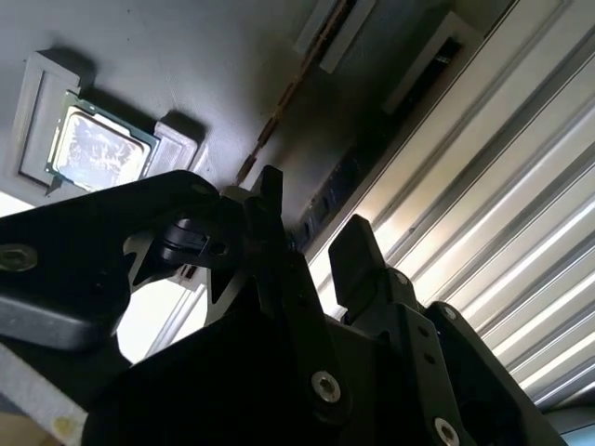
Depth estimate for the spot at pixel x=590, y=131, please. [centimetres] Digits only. 16.0
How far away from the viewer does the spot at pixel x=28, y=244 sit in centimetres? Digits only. 6.7
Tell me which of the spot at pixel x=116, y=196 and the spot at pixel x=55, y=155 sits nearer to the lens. spot at pixel x=116, y=196
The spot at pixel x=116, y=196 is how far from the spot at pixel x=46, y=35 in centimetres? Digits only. 9.1
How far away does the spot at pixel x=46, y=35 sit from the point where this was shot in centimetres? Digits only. 13.4
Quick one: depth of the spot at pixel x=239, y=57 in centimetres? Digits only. 13.9
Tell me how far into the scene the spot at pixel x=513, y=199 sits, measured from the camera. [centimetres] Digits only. 17.7
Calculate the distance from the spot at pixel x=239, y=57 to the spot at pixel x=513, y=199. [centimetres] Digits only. 14.2
